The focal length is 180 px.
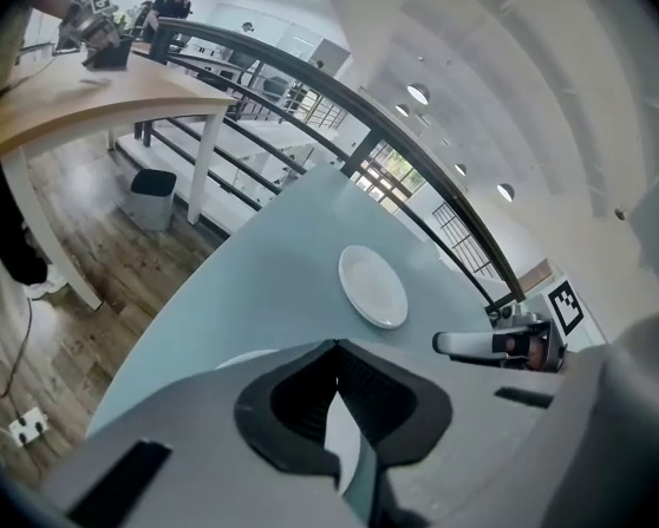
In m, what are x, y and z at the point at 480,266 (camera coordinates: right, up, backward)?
(4.287, -0.122, -4.192)

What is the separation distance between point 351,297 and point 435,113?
6979 millimetres

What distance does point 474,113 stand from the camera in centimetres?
294.6

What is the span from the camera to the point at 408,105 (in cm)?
436.4

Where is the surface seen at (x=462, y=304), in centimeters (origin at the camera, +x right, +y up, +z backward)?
(51.2, -16.2, -59.1)

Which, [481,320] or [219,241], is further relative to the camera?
[219,241]

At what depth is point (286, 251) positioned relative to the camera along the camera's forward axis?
0.792 feet

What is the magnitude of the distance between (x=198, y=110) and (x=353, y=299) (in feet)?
2.58

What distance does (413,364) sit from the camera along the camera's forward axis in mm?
71

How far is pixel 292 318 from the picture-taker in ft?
0.63

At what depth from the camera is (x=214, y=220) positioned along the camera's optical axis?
36.96 inches

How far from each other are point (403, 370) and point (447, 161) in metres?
7.78

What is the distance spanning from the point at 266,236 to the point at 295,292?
87 mm

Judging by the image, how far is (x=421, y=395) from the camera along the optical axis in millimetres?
55

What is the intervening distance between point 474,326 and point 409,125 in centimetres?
711.8

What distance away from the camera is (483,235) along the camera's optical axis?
73.8cm

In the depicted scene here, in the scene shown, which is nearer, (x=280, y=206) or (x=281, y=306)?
(x=281, y=306)

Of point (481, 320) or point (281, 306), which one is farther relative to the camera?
point (481, 320)

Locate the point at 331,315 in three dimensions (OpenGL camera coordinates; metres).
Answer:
(0.002, -0.066, -0.223)

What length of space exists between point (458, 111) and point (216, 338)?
21.483 ft

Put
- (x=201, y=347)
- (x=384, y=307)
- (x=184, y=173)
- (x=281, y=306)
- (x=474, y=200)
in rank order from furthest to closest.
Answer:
(x=474, y=200) → (x=184, y=173) → (x=384, y=307) → (x=281, y=306) → (x=201, y=347)

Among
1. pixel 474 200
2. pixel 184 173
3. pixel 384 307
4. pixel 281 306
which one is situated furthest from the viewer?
pixel 474 200

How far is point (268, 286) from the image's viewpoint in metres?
0.20
